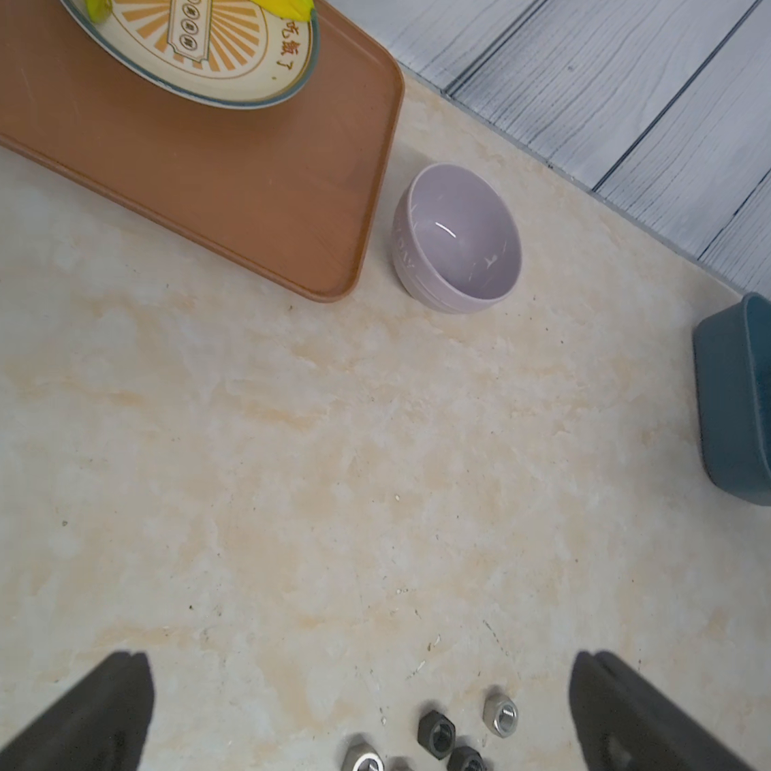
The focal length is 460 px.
The side offset from the fingertips to the nuts works out to 6 cm to the right.
The left-right offset of the lavender bowl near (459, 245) with respect to the end effector is 10 cm to the right.
The distance between the lens and the nuts is 32 cm.
